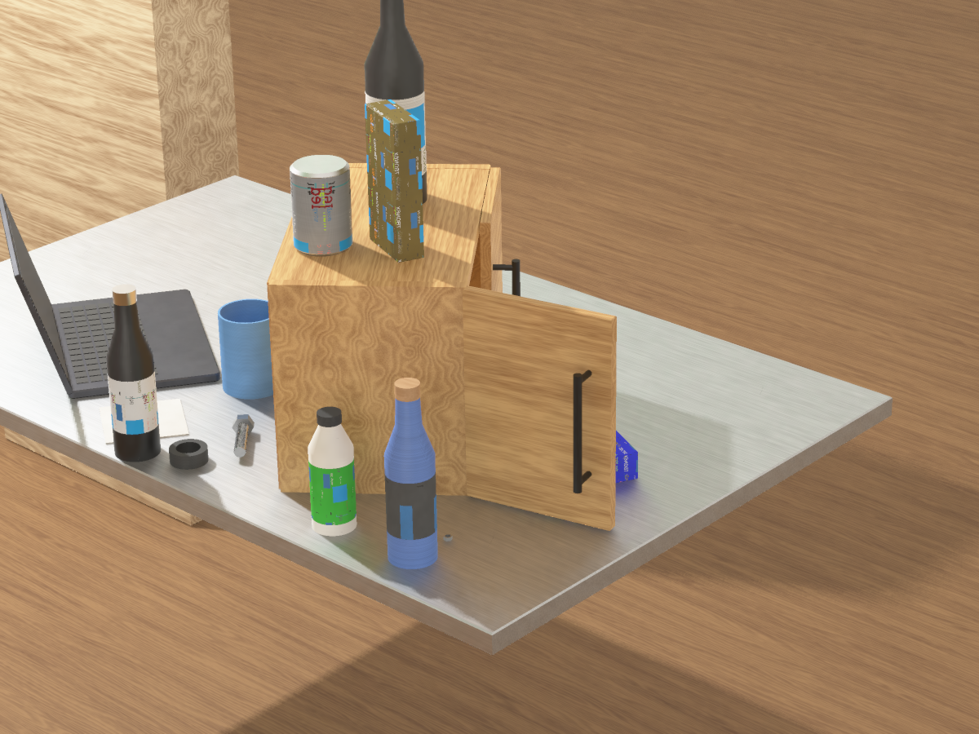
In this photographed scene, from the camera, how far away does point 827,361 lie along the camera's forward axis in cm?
515.5

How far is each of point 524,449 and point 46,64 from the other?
1.70 meters

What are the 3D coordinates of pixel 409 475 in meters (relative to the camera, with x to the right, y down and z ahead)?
(-0.094, 0.127, 2.897)

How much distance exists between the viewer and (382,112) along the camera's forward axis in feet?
9.94

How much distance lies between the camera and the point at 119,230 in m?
3.94

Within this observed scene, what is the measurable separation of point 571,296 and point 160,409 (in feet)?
2.21

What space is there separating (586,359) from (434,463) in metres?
0.22

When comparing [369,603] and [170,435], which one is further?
[369,603]

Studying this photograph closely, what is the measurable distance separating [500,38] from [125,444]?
13.518 ft

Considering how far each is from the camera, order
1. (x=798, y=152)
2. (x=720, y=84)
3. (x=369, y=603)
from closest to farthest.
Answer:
(x=369, y=603) < (x=798, y=152) < (x=720, y=84)

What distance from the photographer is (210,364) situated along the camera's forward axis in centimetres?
345.1

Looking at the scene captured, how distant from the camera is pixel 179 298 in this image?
3.66 meters

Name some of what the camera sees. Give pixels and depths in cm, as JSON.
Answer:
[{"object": "can", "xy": [321, 205], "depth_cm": 305.6}]

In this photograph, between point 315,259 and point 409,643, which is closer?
point 315,259

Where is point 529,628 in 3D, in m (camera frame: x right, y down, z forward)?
(0.046, 0.302, 2.867)

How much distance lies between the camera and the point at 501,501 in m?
3.09

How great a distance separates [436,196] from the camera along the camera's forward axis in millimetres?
3270

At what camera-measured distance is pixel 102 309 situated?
3624 millimetres
